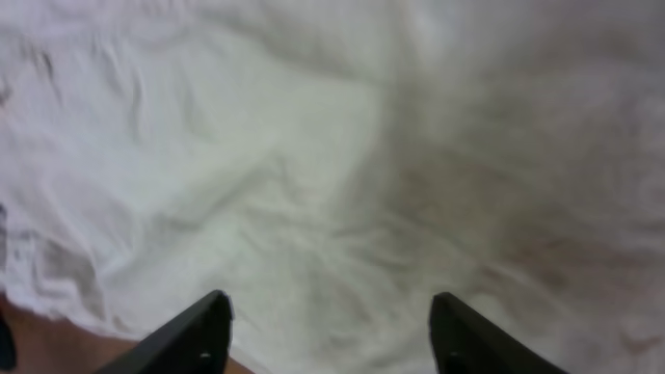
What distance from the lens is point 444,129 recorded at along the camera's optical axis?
0.162 m

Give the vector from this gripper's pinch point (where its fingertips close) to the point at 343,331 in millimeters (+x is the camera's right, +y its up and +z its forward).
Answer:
(10, -64, 133)

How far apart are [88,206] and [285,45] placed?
24.5cm

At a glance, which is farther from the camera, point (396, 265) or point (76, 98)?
point (76, 98)

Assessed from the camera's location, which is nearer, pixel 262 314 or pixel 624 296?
pixel 624 296

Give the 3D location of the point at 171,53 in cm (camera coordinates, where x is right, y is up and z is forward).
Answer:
(-9.9, 8.3, 21.0)

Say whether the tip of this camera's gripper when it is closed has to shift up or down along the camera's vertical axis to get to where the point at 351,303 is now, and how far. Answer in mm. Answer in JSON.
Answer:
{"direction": "down", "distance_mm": 41}

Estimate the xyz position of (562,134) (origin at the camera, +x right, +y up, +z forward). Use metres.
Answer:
(0.101, 0.022, 0.144)

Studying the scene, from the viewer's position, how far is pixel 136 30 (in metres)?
0.214

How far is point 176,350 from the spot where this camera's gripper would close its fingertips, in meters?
0.043

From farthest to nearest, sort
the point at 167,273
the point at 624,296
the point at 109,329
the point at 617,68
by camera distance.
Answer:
1. the point at 109,329
2. the point at 167,273
3. the point at 624,296
4. the point at 617,68

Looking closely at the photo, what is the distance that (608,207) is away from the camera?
0.480ft

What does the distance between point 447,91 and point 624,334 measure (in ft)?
0.474

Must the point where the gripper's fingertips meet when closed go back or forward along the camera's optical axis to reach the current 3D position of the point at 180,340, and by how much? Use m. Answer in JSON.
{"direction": "back", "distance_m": 0.029}

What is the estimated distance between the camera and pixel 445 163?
168 millimetres

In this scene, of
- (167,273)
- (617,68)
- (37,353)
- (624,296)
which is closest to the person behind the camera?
(617,68)

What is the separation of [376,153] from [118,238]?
0.818 feet

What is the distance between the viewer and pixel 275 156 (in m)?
0.205

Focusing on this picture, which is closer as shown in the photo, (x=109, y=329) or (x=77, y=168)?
(x=77, y=168)

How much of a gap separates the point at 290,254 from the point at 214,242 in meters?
0.065

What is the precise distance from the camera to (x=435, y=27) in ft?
0.490

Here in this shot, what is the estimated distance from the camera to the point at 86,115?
26.0 centimetres

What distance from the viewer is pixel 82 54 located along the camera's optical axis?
24.0 centimetres

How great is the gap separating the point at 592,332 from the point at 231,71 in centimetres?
23.7

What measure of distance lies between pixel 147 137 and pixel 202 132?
53mm

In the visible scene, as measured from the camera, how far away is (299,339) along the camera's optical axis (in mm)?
244

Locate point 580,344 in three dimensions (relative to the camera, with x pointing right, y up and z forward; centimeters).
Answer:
(12.8, -8.1, 17.1)
